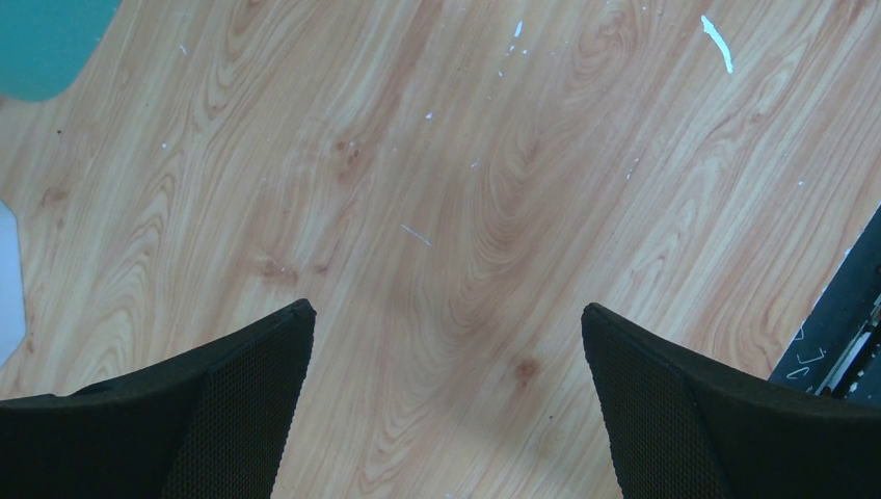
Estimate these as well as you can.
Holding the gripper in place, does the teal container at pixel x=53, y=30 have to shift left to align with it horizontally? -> Nope
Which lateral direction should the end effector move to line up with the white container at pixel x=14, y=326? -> Left
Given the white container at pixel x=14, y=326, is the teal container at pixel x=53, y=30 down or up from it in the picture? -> Up
